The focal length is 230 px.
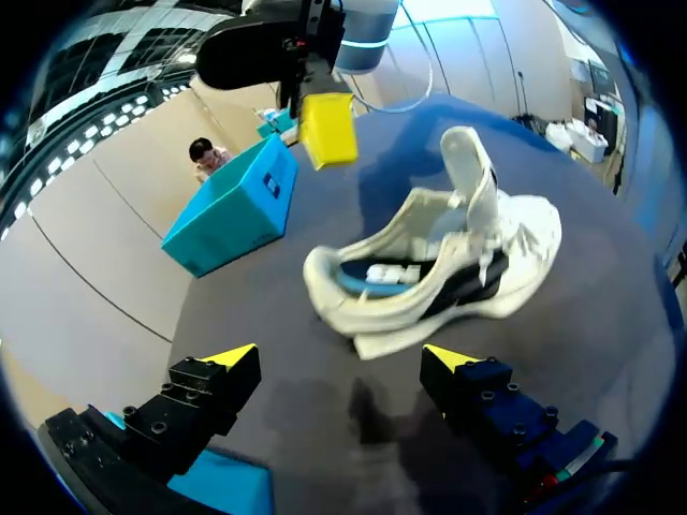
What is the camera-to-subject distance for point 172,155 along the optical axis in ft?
5.691

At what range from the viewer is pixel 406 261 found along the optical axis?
8.63 inches

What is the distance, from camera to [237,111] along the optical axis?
192.4 cm

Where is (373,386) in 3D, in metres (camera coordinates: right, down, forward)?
(0.032, 0.126, 0.206)

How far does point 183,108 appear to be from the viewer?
1659 mm

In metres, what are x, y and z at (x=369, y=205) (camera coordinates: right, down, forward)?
(0.050, -0.101, 0.387)

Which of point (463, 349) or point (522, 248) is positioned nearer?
point (522, 248)

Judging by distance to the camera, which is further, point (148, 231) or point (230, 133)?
point (230, 133)

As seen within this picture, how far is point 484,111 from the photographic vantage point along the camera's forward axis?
46.3cm

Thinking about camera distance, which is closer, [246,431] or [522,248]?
[522,248]

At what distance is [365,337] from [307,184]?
17.94 inches

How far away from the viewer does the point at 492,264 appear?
160 millimetres

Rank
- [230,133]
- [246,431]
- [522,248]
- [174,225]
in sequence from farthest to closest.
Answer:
[230,133] → [174,225] → [246,431] → [522,248]

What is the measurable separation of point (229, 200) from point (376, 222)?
26.4cm

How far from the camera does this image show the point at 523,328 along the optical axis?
0.167 m

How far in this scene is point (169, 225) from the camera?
1.663m

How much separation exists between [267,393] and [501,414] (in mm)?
276

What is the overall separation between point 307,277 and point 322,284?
0.047 feet

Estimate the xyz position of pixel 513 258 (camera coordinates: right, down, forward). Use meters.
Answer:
(0.154, -0.005, 0.161)

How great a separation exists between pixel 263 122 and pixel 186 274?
151.9cm

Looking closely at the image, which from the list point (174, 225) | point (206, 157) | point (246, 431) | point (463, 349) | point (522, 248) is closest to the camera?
point (522, 248)

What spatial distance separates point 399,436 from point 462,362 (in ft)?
0.493

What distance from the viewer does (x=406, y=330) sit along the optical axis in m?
0.203
